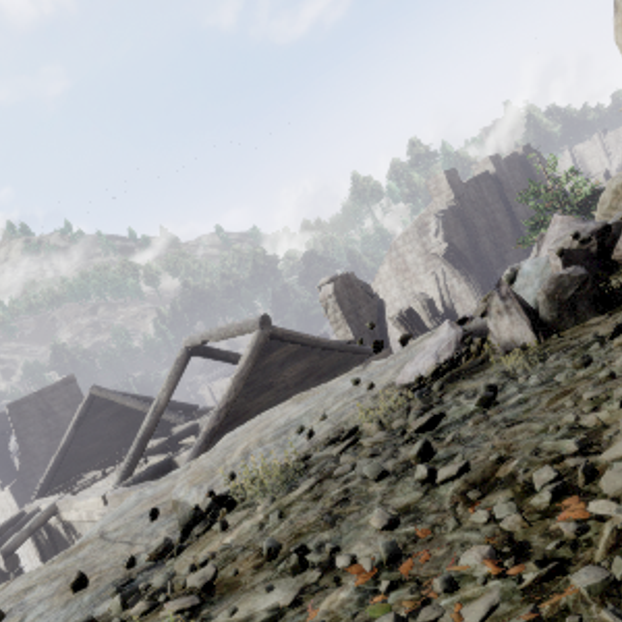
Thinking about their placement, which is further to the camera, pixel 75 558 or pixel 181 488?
pixel 181 488

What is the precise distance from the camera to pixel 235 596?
2.30 metres

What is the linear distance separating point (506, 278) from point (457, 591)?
402cm

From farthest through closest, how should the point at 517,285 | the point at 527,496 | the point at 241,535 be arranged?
1. the point at 517,285
2. the point at 241,535
3. the point at 527,496

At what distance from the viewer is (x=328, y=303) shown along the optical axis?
25128 millimetres

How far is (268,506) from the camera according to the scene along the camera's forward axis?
10.6 feet

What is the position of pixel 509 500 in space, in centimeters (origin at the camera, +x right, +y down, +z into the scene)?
(61, 60, 202)

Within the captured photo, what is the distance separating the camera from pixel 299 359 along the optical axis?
63.4ft

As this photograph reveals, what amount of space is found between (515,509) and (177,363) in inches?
814

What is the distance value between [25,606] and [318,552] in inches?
102

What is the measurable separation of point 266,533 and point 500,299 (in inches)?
87.4

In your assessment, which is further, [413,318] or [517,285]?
[413,318]

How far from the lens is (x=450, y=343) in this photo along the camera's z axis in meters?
4.58

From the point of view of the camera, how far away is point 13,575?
21.4m

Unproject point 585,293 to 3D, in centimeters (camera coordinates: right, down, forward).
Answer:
(161, -8, 394)

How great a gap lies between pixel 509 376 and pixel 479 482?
134 centimetres

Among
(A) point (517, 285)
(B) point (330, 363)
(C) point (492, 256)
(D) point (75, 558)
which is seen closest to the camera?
(D) point (75, 558)

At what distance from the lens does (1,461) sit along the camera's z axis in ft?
130

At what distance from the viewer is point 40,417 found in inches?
1430

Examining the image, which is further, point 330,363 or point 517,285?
point 330,363

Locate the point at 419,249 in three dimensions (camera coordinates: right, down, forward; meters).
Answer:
(6.29, -3.36, 39.18)

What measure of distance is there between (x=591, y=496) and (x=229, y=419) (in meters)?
16.0

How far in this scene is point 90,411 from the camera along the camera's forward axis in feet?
95.8
